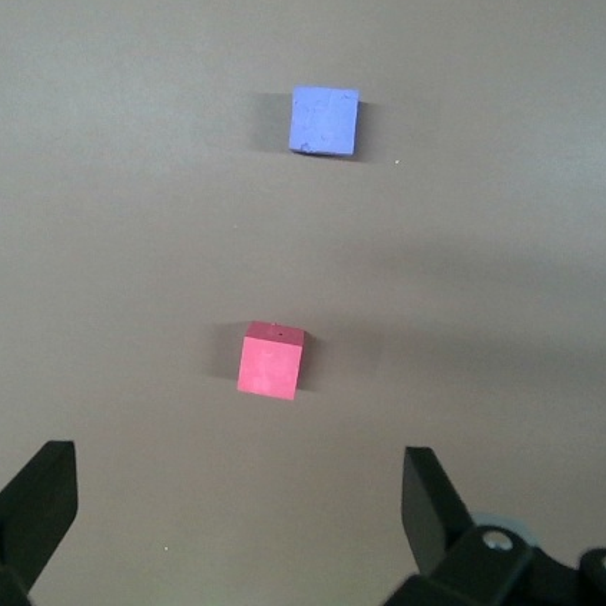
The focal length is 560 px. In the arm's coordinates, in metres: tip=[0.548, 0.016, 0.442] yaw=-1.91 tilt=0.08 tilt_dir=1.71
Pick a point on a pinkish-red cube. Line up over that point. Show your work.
Pinkish-red cube: at (271, 361)
Where the gripper would land: (294, 274)
Error right in the picture ≈ -0.024 m
Error up in the picture ≈ -0.083 m
Picture right, in the arm's axes = (cos(yaw), sin(yaw)) = (cos(-1.91), sin(-1.91)) = (-0.333, -0.943)
Picture up, in the arm's axes = (-sin(yaw), cos(yaw)) = (0.943, -0.333)
Move = error right × picture right + error up × picture up = -0.024 × (-0.333, -0.943) + (-0.083) × (0.943, -0.333) = (-0.070, 0.050) m
New position = tip + move = (0.548, 0.016) + (-0.070, 0.050) = (0.478, 0.066) m
Distance to move = √((-0.070)² + 0.050²) = 0.086 m
Lined up to begin with (within 0.02 m)? 0.086 ≥ 0.02, so no
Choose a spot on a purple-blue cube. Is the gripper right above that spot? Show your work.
Purple-blue cube: at (325, 121)
Where the gripper would land: (294, 274)
Error right in the picture ≈ 0.035 m
Error up in the picture ≈ 0.153 m
Picture right, in the arm's axes = (cos(yaw), sin(yaw)) = (cos(-1.91), sin(-1.91)) = (-0.333, -0.943)
Picture up, in the arm's axes = (-sin(yaw), cos(yaw)) = (0.943, -0.333)
Move = error right × picture right + error up × picture up = 0.035 × (-0.333, -0.943) + 0.153 × (0.943, -0.333) = (0.133, -0.084) m
New position = tip + move = (0.548, 0.016) + (0.133, -0.084) = (0.681, -0.068) m
Distance to move = √(0.133² + (-0.084)²) = 0.157 m
Lined up (within 0.02 m)? 0.157 ≥ 0.02, so no
